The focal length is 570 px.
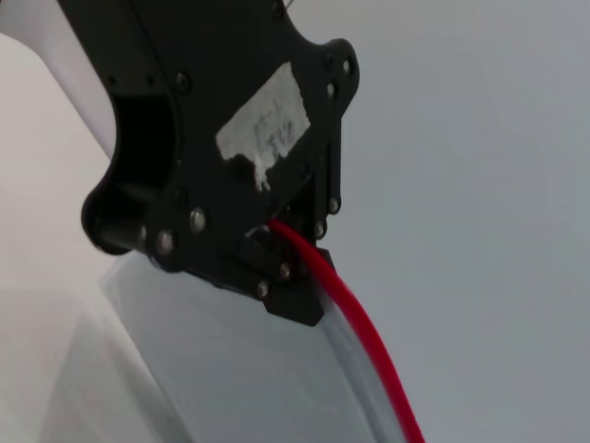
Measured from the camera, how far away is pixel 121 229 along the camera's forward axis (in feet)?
0.347

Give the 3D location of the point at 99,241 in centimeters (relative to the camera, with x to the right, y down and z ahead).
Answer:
(-3.8, 0.4, 11.1)

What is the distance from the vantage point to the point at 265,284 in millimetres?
131

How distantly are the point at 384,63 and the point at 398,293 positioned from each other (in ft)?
0.500

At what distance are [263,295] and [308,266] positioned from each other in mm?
16

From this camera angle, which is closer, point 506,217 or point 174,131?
point 174,131

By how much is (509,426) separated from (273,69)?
10.83 inches

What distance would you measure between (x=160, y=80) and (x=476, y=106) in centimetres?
29.2

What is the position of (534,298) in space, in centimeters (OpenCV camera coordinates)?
(13.4, 4.3, 32.4)

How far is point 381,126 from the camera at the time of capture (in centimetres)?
37.8

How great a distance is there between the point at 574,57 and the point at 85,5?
12.40 inches

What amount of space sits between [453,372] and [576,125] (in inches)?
6.22

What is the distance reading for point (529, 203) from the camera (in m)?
0.333

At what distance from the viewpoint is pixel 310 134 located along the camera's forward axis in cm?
12.9

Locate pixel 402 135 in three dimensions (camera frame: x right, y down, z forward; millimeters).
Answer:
(69, -55, 370)

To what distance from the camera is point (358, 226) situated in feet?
1.221

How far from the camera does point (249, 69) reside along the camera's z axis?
0.112 metres

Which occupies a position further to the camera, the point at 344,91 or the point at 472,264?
the point at 472,264

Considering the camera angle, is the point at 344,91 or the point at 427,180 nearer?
the point at 344,91

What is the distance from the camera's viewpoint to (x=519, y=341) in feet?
1.061

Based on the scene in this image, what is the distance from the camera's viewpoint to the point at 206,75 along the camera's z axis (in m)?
0.105
